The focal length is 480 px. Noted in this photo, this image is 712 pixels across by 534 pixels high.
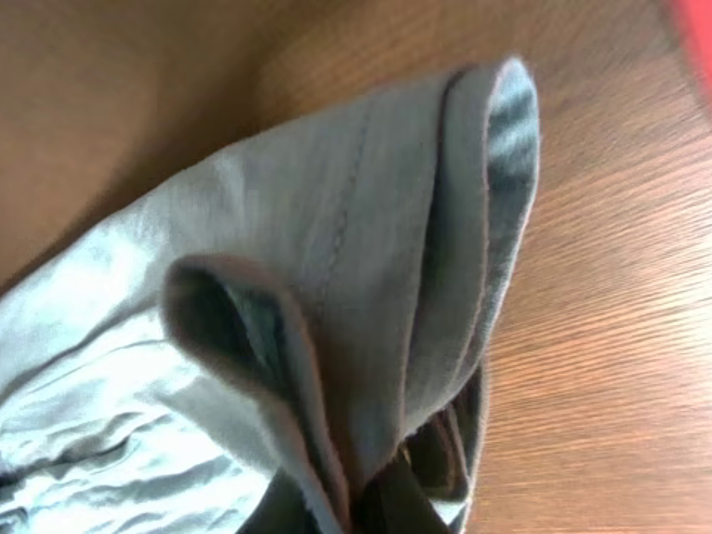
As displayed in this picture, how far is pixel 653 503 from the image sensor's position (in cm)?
18.5

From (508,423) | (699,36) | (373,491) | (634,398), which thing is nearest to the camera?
(373,491)

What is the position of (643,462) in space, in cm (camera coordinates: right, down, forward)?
(10.4, 7.1, 17.6)

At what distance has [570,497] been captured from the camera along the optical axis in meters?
0.197

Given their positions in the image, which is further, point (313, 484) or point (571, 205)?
point (571, 205)

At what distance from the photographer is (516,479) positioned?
0.659 feet

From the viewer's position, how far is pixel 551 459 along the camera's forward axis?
0.189m

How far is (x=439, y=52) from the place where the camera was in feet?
0.402

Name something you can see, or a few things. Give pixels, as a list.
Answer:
- bunched fabric (362, 223)

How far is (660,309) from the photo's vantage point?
0.142 meters

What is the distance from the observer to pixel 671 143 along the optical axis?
0.118m

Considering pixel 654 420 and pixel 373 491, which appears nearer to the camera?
pixel 373 491

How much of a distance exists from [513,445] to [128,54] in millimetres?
196

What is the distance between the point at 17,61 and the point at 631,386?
235 millimetres

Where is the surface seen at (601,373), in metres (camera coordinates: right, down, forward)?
(0.081, 0.035, 0.160)

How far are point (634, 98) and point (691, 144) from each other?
18mm

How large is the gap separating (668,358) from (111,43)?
0.199 m

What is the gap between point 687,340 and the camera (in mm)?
145
